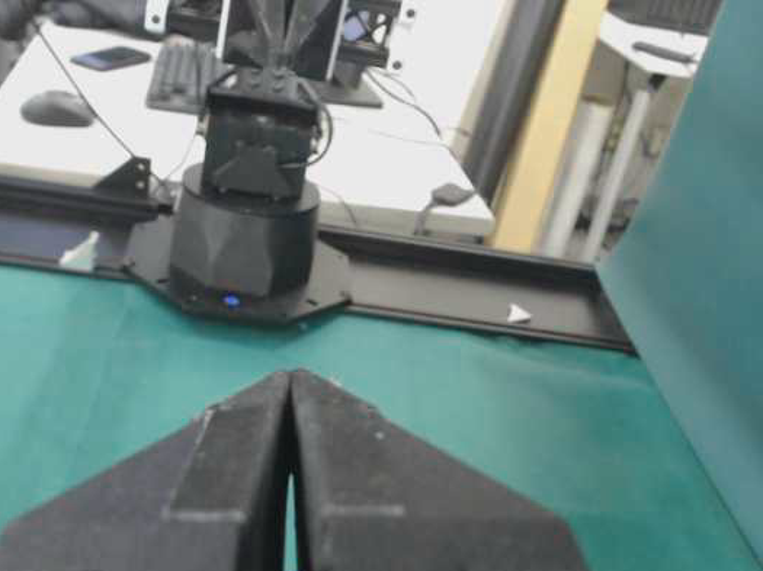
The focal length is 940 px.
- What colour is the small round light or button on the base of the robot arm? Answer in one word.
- Blue
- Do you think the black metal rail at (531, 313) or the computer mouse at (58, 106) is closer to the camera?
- The black metal rail
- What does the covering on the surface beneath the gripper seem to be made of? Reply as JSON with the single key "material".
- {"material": "fabric"}
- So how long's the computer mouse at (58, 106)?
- 0.08 m
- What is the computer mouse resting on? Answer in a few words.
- a white desk
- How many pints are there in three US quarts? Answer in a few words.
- six pints
